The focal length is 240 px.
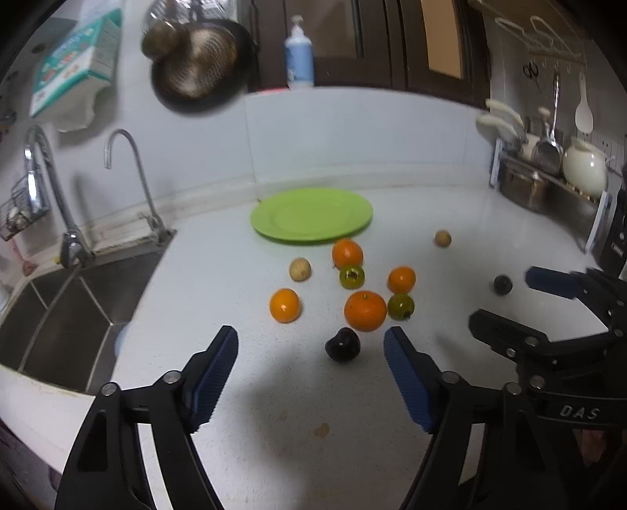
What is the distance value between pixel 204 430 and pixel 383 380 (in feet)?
0.516

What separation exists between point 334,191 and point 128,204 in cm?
51.2

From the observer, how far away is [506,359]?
17.0 cm

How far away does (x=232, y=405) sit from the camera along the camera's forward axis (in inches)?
6.74

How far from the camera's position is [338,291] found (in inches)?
10.91

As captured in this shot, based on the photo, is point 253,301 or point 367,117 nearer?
point 253,301

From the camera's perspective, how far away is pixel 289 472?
125 mm

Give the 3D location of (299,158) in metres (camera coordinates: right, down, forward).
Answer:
(-0.024, -0.239, 0.498)

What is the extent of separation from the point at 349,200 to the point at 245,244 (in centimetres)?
21.9

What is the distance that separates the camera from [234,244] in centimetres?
38.0

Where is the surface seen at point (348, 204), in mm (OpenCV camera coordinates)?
(72, -118, 446)

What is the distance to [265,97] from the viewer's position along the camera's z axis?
40.3 cm

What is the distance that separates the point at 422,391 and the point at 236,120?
532mm

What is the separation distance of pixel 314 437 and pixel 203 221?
458 mm

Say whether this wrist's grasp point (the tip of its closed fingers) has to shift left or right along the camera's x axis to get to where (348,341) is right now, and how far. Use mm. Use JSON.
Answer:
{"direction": "right", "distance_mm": 32}

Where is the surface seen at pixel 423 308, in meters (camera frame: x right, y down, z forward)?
(0.125, 0.046, 0.244)

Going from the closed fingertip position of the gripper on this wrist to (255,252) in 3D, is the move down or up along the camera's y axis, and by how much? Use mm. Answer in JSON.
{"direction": "up", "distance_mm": 55}

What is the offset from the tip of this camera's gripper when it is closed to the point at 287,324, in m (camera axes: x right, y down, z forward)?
(-0.024, 0.025, 0.111)

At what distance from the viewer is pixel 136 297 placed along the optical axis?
474mm

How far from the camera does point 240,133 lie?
44.1cm

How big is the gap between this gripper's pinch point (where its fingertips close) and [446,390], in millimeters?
81

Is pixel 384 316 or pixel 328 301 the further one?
pixel 328 301

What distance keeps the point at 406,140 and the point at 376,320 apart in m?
0.492

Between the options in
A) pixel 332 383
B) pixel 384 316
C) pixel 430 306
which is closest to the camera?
pixel 332 383

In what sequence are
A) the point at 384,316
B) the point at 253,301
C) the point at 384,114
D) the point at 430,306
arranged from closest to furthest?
the point at 384,316
the point at 430,306
the point at 253,301
the point at 384,114

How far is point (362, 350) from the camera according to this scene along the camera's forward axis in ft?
0.688

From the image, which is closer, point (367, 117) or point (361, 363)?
point (361, 363)
